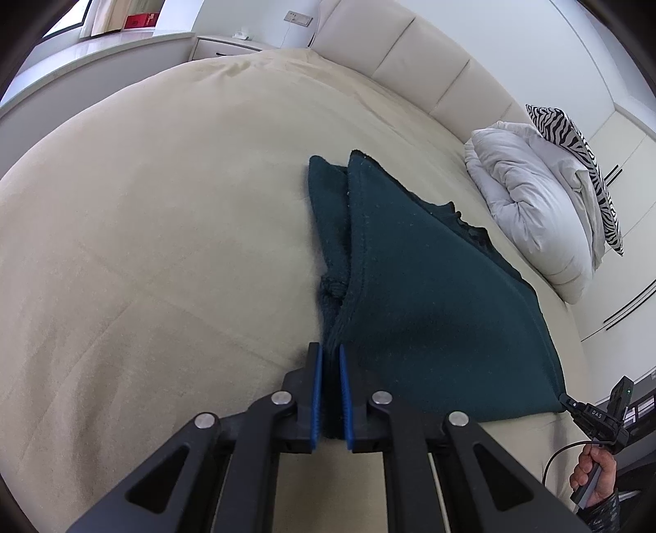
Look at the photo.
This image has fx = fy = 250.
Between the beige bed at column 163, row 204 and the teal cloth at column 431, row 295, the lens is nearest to the beige bed.
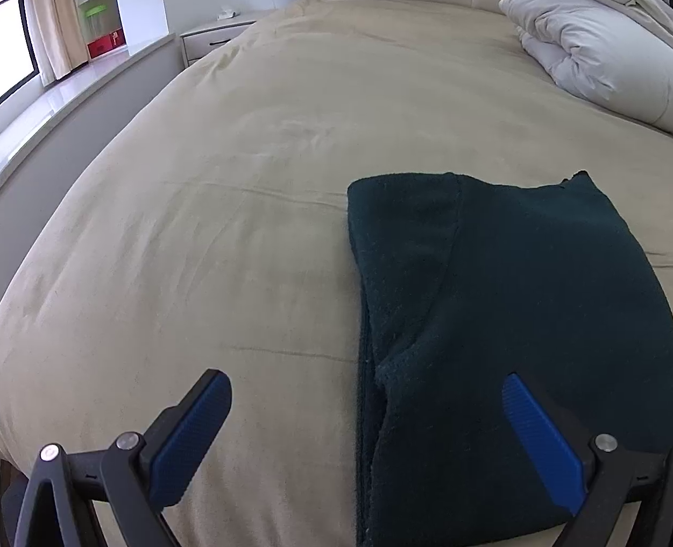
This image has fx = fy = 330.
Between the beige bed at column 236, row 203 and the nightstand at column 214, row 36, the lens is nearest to the beige bed.
